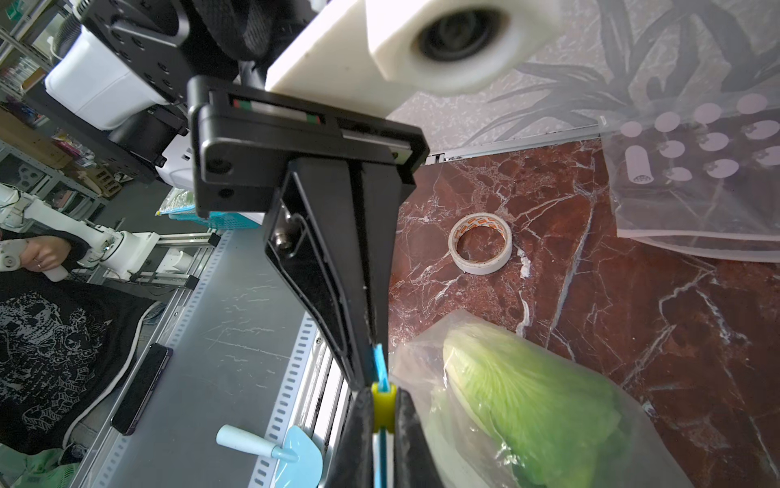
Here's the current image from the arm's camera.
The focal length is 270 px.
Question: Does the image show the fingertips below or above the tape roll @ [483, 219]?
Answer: below

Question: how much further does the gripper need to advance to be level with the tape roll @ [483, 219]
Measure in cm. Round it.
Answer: 35

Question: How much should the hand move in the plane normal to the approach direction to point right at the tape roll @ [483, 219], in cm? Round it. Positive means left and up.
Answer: [-16, -7]

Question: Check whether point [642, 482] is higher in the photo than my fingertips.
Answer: no

